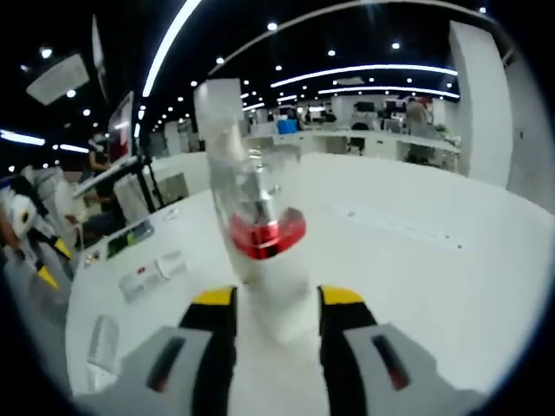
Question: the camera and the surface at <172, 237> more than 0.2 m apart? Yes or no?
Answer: yes

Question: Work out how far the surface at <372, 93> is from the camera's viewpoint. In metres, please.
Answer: 4.3 m

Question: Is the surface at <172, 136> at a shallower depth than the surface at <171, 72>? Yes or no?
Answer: no

